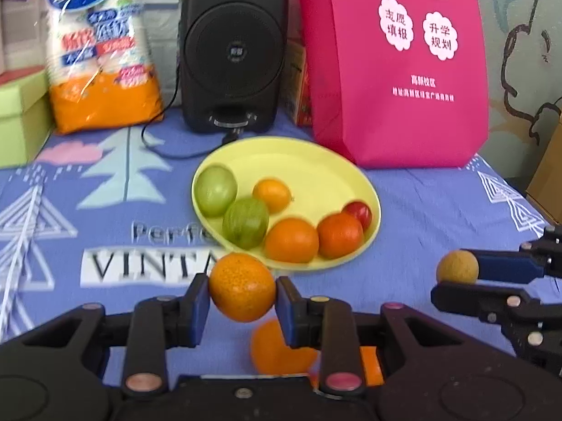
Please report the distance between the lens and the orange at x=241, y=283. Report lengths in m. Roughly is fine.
0.14
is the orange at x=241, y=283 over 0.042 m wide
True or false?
False
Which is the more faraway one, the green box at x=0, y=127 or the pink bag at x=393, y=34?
pink bag
